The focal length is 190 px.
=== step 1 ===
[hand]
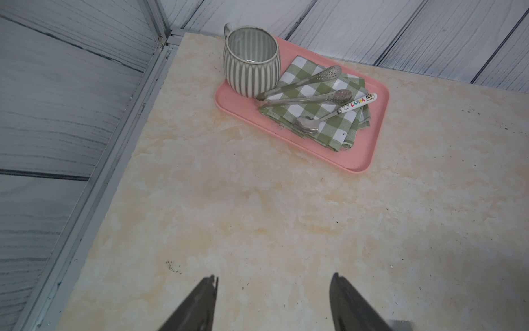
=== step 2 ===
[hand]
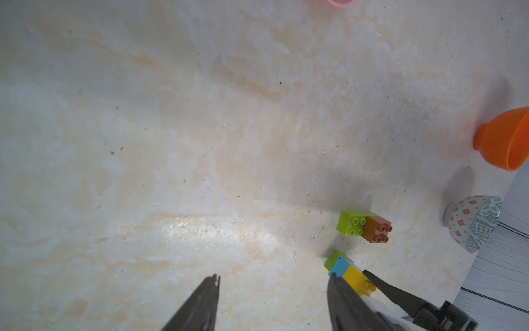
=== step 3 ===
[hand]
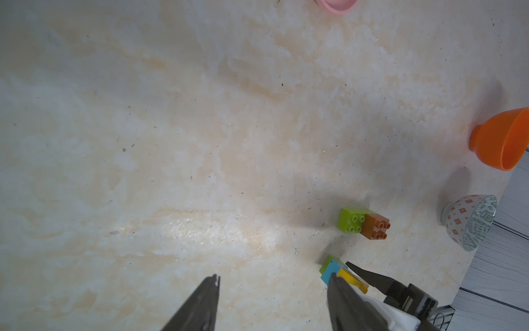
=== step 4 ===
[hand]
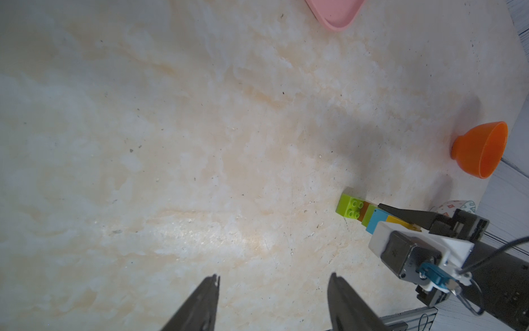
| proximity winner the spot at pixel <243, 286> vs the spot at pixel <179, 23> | The spot at pixel <179, 23> |
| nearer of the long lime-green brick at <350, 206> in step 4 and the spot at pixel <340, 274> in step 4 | The long lime-green brick at <350, 206> in step 4 |
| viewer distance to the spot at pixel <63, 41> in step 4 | 14.5 cm |
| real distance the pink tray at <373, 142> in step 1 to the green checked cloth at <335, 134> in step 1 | 7.7 cm |
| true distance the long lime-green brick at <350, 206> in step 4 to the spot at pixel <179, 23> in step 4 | 29.5 cm |
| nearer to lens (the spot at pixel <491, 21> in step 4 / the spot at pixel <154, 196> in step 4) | The spot at pixel <154, 196> in step 4 |
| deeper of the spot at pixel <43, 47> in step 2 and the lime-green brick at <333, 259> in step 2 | The lime-green brick at <333, 259> in step 2 |
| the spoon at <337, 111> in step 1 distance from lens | 35.1 cm |
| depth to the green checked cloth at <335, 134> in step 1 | 33.6 cm |
